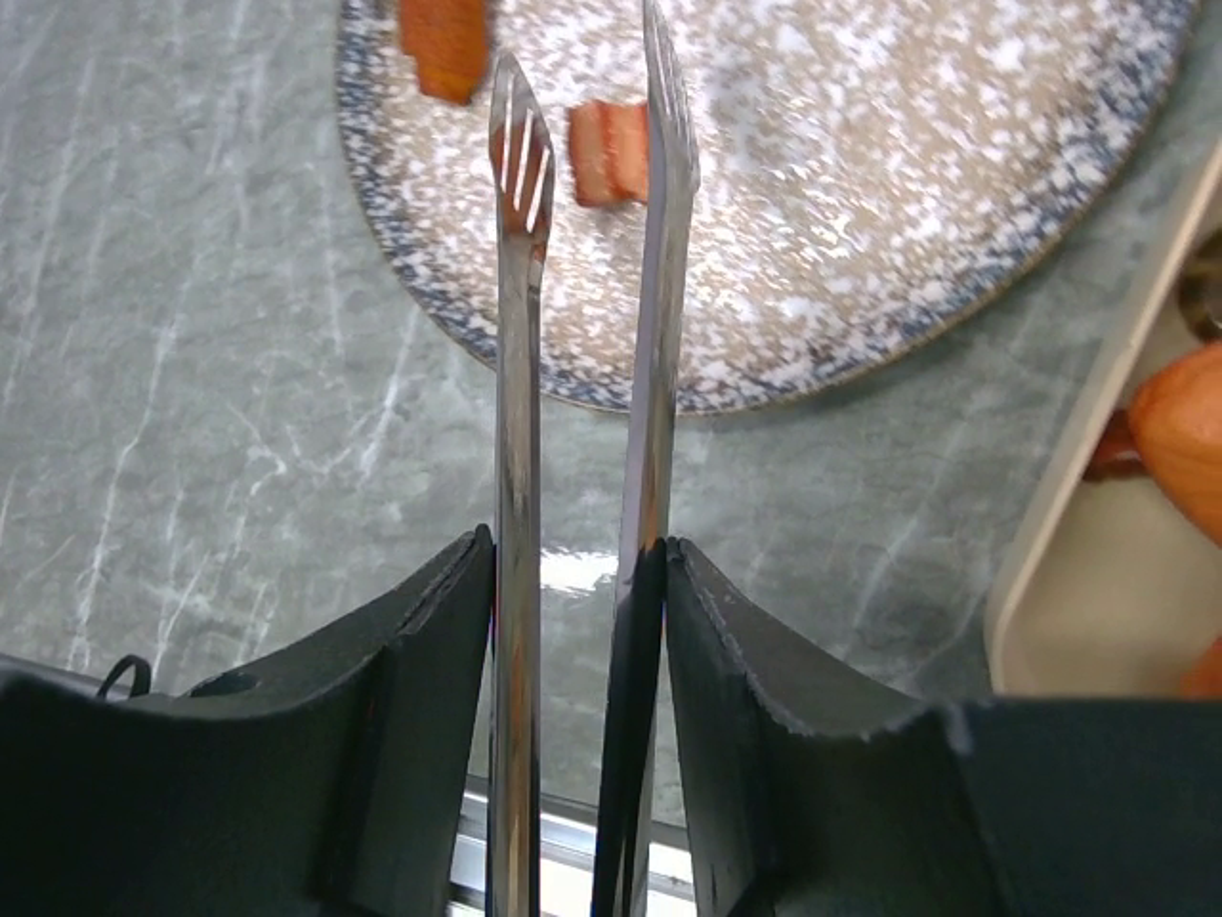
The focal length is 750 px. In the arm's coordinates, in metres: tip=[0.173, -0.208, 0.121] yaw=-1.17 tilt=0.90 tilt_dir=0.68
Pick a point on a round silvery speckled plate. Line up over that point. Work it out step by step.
Round silvery speckled plate: pixel (902, 151)
Going straight down, the gripper lands at: (706, 504)
Offset right in the image ≈ 0.062 m
Offset up in the image ≈ 0.110 m
Image right, in the arm's axes = (cos(yaw), sin(yaw)) = (cos(-1.17), sin(-1.17)) = (0.390, -0.921)
Image up, in the arm's axes = (-sin(yaw), cos(yaw)) = (0.921, 0.390)
Move = offset right · image right + offset up · image up = 0.062 · (0.390, -0.921) + 0.110 · (0.921, 0.390) = (0.125, -0.014) m
Target = tip + move = (0.173, -0.208) + (0.125, -0.014) = (0.298, -0.222) m
Distance to move = √(0.125² + (-0.014)²) = 0.126 m
Already lined up (within 0.02 m)? 0.126 ≥ 0.02, so no
